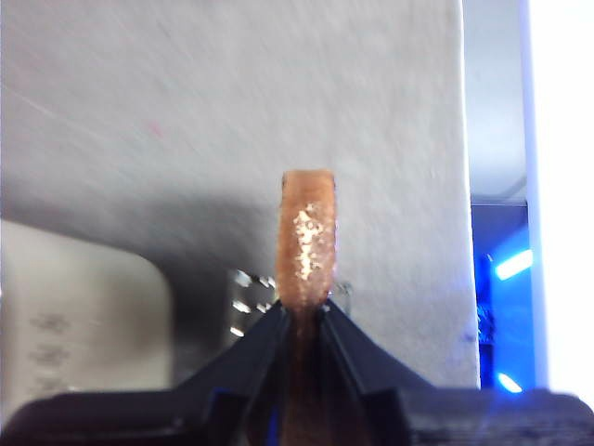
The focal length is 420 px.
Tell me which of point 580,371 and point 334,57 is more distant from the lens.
point 334,57

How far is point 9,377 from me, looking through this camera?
about 157 mm

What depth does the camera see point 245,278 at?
about 326 mm

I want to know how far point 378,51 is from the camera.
about 345 mm

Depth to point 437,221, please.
about 317 mm

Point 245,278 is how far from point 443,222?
about 156 mm

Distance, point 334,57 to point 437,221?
about 158 mm

